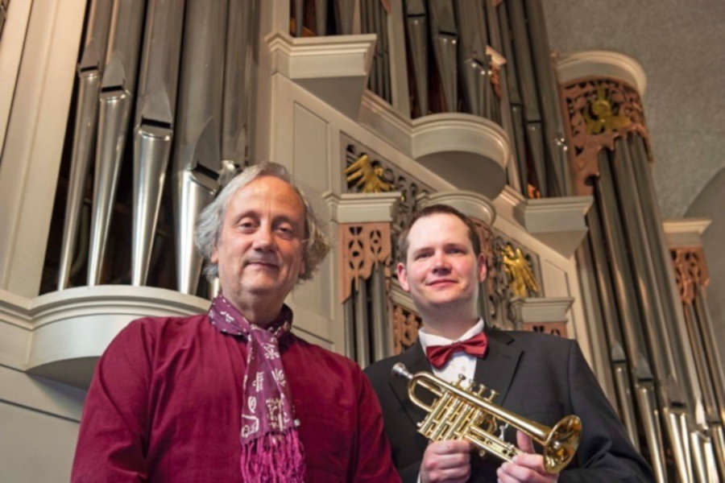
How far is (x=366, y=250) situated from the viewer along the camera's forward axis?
4.11 metres

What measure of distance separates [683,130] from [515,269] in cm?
418

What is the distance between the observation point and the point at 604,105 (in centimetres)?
712

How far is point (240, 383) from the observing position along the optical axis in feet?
6.05

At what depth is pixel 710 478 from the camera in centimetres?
543

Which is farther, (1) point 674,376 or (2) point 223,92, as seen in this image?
(1) point 674,376

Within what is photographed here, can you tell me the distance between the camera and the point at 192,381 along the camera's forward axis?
1796mm

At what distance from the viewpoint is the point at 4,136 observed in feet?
10.7

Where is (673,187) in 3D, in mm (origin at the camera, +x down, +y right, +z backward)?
(-516, 2997, -8945)

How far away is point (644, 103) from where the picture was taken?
855 cm

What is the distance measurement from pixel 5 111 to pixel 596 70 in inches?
198

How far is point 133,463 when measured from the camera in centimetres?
166

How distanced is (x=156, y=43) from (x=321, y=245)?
178 cm

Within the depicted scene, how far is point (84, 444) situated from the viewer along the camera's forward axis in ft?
5.46

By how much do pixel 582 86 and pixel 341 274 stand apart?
152 inches

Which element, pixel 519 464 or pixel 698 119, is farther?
pixel 698 119

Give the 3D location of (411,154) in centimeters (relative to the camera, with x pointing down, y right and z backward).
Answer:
(-48, 27, -508)

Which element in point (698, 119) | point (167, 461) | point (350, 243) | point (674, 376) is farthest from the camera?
point (698, 119)

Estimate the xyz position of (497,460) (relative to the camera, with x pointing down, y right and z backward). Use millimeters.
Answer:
(488, 300, -2066)

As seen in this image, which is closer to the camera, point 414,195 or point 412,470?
point 412,470

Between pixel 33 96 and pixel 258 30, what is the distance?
53.6 inches

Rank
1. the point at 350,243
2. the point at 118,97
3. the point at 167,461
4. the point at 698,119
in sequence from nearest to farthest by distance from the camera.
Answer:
the point at 167,461 → the point at 118,97 → the point at 350,243 → the point at 698,119

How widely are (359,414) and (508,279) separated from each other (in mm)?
3234
